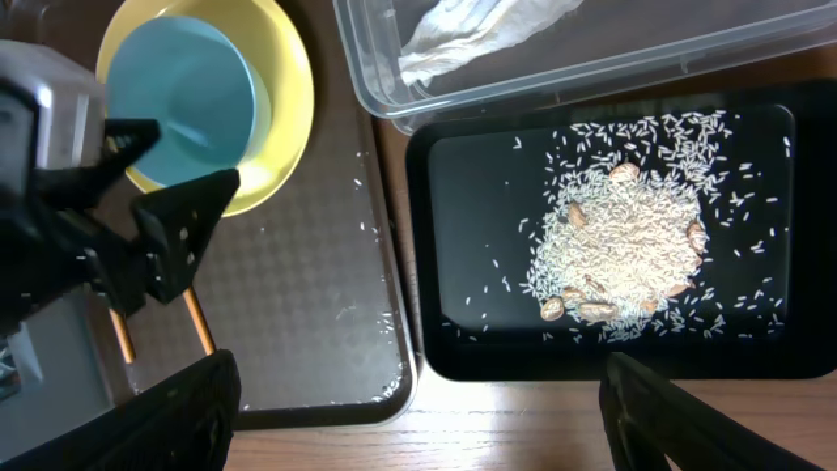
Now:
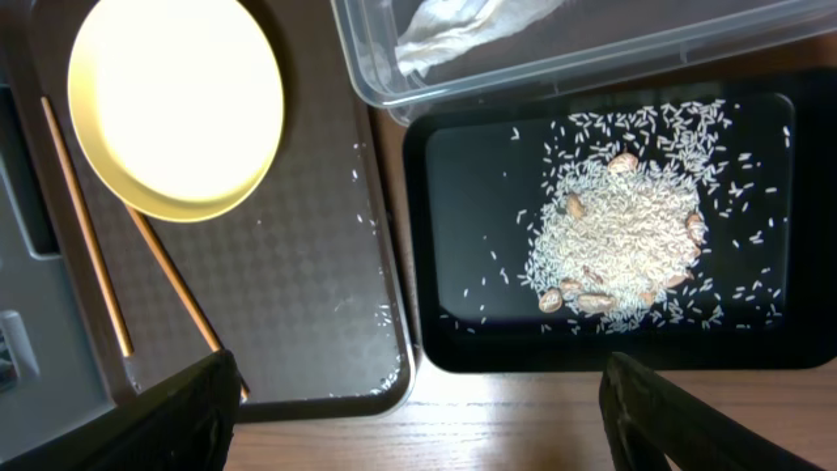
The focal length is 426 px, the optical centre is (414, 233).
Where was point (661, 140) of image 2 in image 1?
[662, 150]
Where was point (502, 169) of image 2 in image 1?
[504, 178]
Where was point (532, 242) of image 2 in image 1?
[534, 251]
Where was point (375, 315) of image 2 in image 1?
[378, 323]
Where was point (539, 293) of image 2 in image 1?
[541, 301]
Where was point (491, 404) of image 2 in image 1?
[492, 412]
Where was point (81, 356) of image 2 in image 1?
[84, 362]
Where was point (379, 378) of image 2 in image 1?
[381, 386]
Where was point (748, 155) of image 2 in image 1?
[749, 164]
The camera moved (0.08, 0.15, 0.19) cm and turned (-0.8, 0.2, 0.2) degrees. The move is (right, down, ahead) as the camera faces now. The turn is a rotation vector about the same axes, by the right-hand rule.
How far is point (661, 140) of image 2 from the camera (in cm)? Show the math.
Match in image 1: (662, 150)
Lens distortion: small
Without the rotation = (662, 150) rotated by (0.8, -0.2, -0.2) degrees = (660, 143)
Shift in y = 143 − 140 = 3 px, too small to triangulate
Depth ≈ 29.3 cm
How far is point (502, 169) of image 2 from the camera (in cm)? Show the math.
Match in image 1: (504, 178)
Lens distortion: small
Without the rotation = (504, 178) rotated by (0.8, -0.2, -0.2) degrees = (502, 172)
Shift in y = 172 − 169 = 3 px, too small to triangulate
Depth ≈ 31.6 cm
